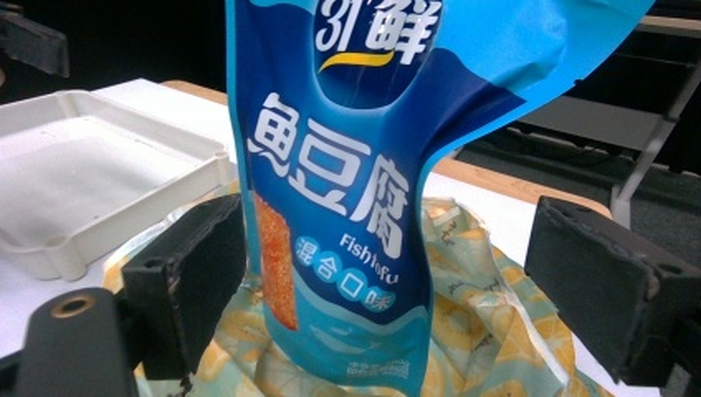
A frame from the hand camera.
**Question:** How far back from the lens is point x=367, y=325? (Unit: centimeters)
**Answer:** 17.2

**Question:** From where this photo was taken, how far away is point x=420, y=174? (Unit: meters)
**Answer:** 0.125

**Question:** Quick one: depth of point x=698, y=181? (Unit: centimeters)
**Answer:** 172.7

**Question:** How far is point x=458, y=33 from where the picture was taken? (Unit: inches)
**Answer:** 5.0

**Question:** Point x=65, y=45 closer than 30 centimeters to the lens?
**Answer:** yes

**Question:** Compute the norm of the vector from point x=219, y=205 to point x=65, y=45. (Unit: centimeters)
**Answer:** 22.4

